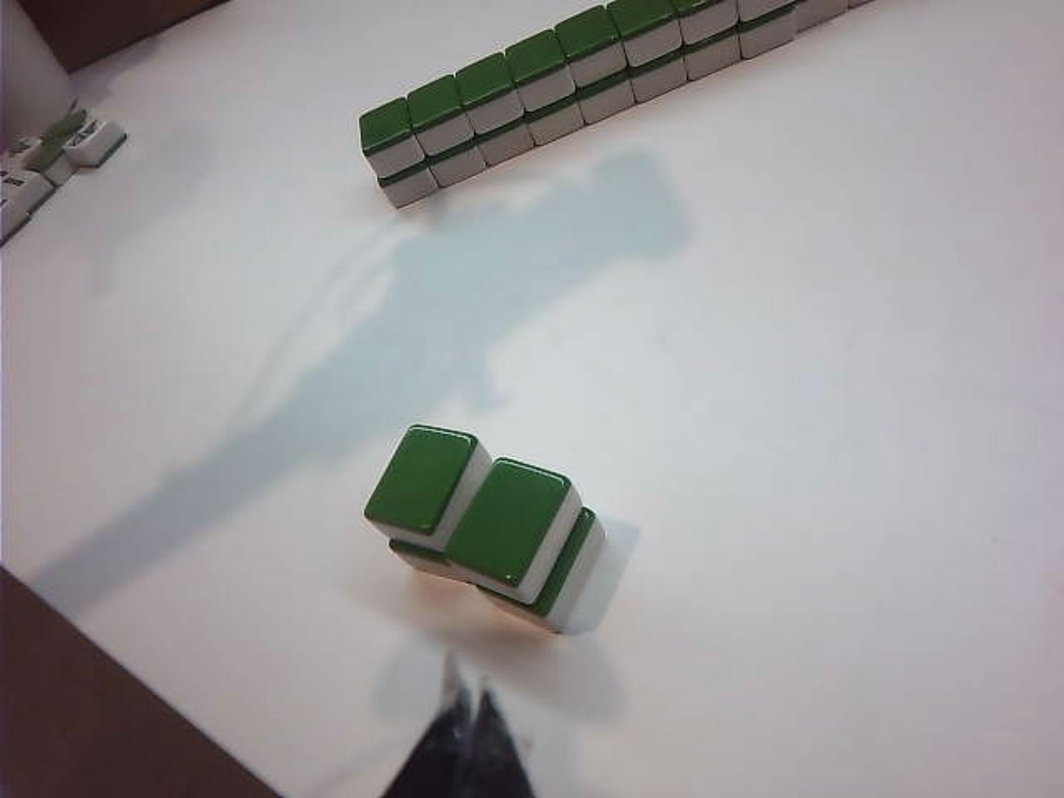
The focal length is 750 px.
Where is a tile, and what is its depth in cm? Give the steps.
Pixel: (511, 532)
Edge pixels: (486, 585), (541, 470)
Span in pixels = √((541 - 486)² + (585 - 470)²) = 127 px
Actual span ≈ 4.4 cm
Distance = focal length · actual span / span in pixels = 750 · 4.4 / 127 = 26.0 cm
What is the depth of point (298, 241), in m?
0.50
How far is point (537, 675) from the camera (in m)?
0.28
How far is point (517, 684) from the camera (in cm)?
27.6
